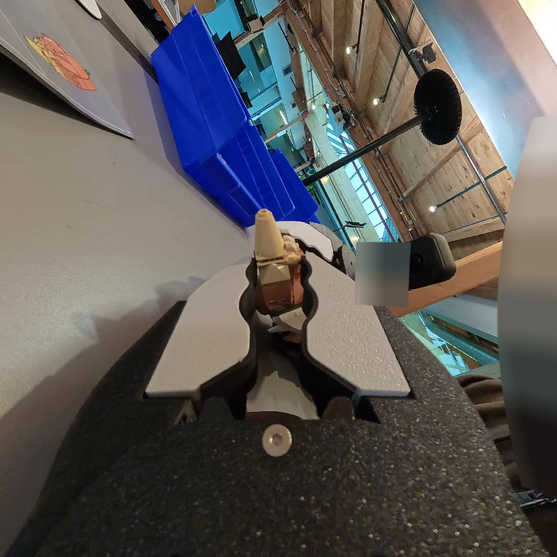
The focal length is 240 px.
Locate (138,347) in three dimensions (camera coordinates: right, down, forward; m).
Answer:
(-0.043, 0.021, 0.075)

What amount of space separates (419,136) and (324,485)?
210.65 inches

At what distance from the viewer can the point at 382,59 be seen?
4177 mm

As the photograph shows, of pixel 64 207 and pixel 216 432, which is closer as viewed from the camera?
pixel 216 432

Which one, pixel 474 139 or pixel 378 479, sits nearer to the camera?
pixel 378 479

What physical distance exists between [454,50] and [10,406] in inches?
110.64

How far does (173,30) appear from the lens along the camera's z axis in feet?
1.25

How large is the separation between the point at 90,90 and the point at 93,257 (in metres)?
0.16

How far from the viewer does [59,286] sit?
4.37 inches

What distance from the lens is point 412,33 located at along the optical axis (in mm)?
3231

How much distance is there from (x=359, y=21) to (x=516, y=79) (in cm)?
390.7

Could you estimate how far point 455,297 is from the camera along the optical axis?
438.4 centimetres

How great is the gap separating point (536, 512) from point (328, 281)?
0.899 ft

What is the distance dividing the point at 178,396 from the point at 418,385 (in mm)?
63

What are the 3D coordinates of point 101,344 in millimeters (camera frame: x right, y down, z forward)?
(-85, 31, 117)

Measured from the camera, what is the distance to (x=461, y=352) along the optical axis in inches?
175.38

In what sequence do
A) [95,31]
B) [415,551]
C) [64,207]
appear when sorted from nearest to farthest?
[415,551]
[64,207]
[95,31]

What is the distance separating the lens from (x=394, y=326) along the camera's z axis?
0.268 feet

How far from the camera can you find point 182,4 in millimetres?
1453

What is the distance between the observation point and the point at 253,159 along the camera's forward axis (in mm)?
522

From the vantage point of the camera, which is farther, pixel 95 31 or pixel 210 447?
pixel 95 31

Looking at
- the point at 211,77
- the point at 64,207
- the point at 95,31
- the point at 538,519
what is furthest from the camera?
the point at 211,77

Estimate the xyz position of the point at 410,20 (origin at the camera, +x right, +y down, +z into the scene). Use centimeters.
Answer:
(176.0, -342.1, 316.0)
